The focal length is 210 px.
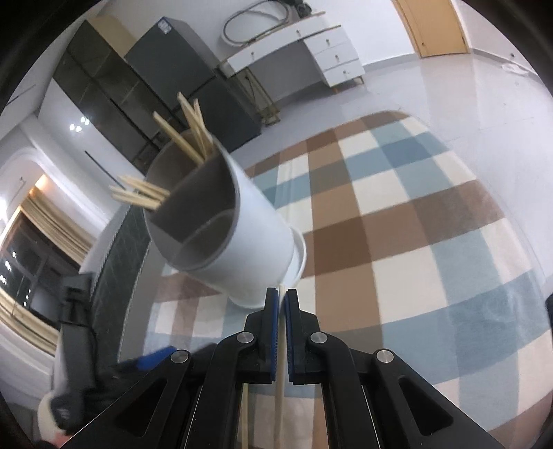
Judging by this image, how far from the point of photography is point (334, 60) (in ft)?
3.823

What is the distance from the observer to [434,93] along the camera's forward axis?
837 millimetres

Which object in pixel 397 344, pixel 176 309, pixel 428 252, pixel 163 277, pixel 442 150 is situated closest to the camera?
pixel 397 344

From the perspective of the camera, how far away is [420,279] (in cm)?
16.1

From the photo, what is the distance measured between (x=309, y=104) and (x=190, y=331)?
183.5cm

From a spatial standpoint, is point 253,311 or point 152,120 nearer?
point 253,311

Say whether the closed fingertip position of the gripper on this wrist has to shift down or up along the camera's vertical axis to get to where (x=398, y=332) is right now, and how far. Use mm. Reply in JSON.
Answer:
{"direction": "down", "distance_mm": 42}

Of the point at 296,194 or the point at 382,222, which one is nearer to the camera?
the point at 382,222

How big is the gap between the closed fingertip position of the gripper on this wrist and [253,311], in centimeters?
12.6

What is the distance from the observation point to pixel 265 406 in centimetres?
16.3

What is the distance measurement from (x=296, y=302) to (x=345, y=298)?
0.108m

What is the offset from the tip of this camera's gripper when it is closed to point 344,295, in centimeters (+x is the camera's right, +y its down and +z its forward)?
(5.9, 1.7, 6.6)

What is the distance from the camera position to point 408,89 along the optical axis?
3.234ft

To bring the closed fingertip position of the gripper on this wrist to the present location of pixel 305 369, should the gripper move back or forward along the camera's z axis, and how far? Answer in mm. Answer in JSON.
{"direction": "back", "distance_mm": 64}

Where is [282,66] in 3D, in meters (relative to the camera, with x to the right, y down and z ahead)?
(0.008, -1.659, 1.539)

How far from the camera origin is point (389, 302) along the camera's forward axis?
167mm

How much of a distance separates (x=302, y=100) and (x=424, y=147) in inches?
73.01

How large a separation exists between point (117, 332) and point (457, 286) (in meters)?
0.932

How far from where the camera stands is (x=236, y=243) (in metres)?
0.160

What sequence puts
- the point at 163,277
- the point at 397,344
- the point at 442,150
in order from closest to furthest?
the point at 397,344 → the point at 442,150 → the point at 163,277

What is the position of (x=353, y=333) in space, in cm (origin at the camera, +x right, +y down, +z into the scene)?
(6.3, 8.3, 17.0)

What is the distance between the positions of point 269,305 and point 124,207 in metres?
1.217

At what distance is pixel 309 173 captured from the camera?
33.7 centimetres

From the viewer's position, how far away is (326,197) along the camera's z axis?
0.930 feet

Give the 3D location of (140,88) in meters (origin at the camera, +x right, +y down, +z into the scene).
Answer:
(-1.216, -1.307, 1.173)

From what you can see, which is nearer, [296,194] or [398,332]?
[398,332]

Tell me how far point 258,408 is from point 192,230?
197 millimetres
